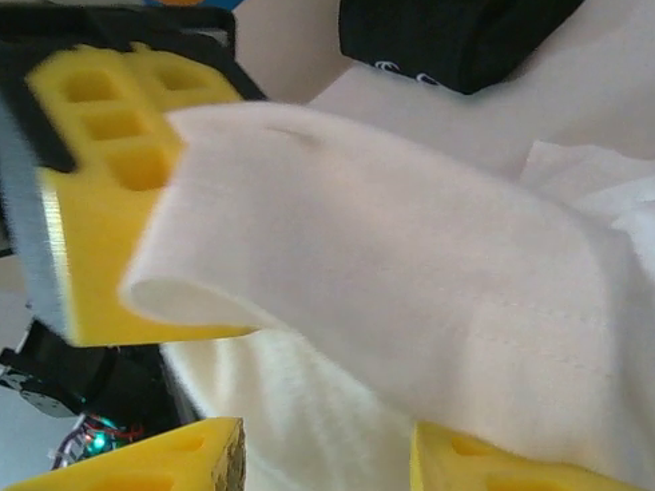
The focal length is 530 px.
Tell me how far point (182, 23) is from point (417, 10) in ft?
1.56

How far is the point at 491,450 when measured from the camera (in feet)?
0.25

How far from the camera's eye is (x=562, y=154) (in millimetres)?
426

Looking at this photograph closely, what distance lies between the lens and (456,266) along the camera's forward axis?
82 millimetres

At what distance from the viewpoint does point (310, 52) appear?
0.73 m

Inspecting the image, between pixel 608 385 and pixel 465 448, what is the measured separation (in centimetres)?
2.2

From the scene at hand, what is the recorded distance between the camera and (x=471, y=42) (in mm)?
485

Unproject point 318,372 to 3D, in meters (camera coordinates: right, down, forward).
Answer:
(-0.002, 0.023, 0.095)

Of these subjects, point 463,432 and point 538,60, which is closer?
point 463,432

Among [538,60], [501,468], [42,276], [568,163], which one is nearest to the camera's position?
[501,468]

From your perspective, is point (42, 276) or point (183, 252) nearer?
point (183, 252)

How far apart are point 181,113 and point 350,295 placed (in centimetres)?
4.8

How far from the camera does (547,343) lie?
2.99 inches

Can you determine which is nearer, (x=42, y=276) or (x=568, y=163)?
(x=42, y=276)

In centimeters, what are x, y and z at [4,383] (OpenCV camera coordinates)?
(-26.7, 11.4, 42.6)

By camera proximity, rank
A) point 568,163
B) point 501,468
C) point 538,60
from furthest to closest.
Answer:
point 538,60 → point 568,163 → point 501,468

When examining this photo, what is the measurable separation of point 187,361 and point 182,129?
45mm

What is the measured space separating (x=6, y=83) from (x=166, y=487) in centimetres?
7.3

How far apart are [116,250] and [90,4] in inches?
3.24

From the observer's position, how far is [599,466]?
0.237ft

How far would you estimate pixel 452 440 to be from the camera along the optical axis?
0.265 ft

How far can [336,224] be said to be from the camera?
0.279 feet

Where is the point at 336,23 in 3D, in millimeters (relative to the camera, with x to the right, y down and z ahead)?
(12, -302, 719)
